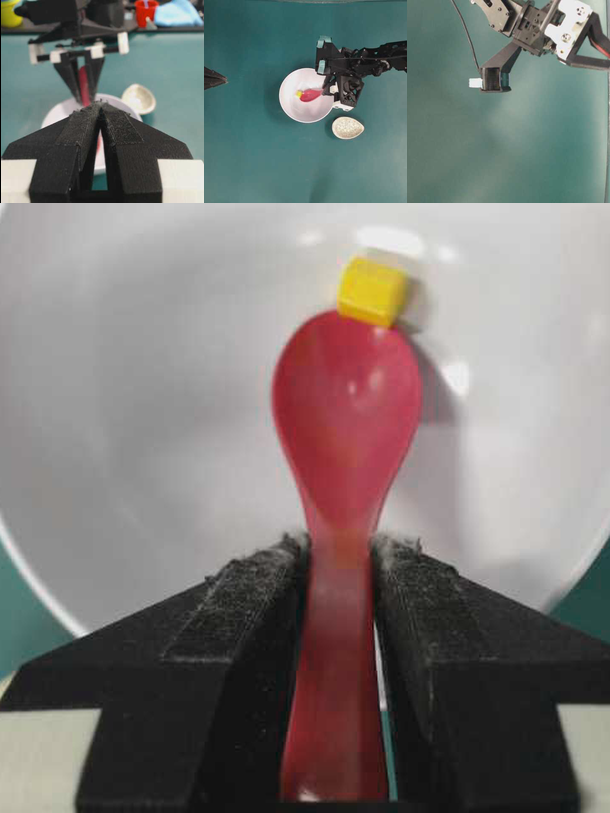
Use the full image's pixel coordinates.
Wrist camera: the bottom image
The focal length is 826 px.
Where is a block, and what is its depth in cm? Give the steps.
Position in the image: (372, 289)
Edges: (340, 281), (404, 301)
Size in the image = √((404 - 340)² + (301 - 281)²) = 67 px
Actual size ≈ 1.8 cm
Distance = focal length × actual size / size in the image = 826 × 1.8 / 67 = 22.2 cm
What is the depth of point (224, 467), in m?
0.23
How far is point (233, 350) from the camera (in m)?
0.24
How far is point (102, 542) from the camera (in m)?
0.21
